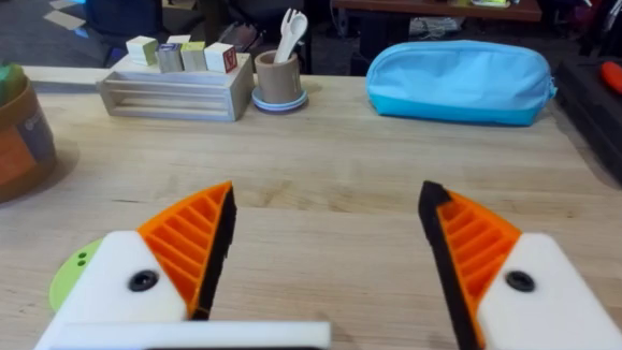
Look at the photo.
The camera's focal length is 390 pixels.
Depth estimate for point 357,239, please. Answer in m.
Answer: 0.371 m
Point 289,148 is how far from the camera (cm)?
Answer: 48.7 cm
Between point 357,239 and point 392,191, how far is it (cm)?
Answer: 8.1 cm
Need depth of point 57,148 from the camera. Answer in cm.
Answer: 49.8 cm
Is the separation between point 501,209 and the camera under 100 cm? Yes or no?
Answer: yes
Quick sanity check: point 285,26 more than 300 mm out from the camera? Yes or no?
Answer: yes
